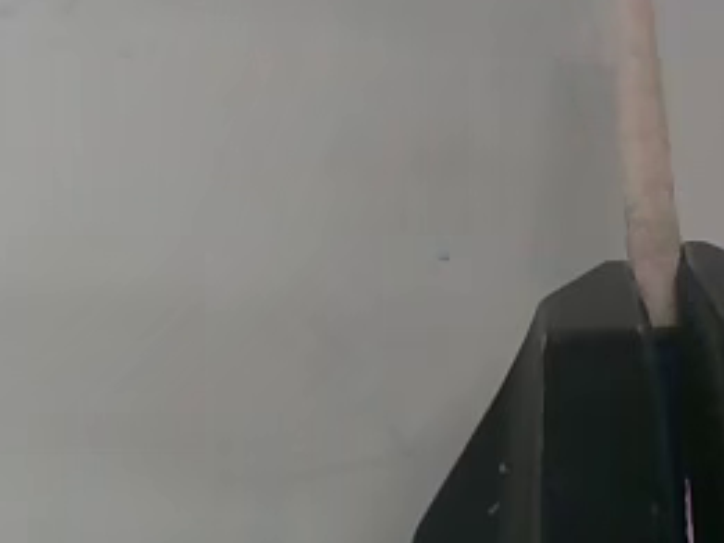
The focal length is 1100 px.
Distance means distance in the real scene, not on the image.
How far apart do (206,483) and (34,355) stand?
0.026 metres

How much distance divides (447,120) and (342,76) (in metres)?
0.016

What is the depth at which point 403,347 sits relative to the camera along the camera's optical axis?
0.126 meters

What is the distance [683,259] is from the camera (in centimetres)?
8.9

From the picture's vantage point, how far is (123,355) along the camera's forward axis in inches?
5.09

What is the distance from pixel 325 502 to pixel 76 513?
0.026m

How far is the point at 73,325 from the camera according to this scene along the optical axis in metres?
0.132

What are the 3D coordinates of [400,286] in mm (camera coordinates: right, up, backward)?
(5, -2, -129)

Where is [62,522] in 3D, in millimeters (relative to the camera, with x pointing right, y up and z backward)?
(-30, -26, -122)

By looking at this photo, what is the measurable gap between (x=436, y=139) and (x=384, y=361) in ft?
0.100

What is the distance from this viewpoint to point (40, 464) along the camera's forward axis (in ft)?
0.411

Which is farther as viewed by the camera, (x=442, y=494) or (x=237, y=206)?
(x=237, y=206)

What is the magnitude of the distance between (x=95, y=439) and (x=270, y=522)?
0.022 m

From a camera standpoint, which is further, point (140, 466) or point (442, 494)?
point (140, 466)

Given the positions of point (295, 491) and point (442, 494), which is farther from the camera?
point (295, 491)

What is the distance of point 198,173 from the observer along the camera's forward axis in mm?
139

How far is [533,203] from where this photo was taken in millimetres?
133

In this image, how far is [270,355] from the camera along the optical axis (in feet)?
0.417

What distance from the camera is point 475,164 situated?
136mm

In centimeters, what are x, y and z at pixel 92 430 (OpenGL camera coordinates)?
(-2.8, -1.7, -12.6)
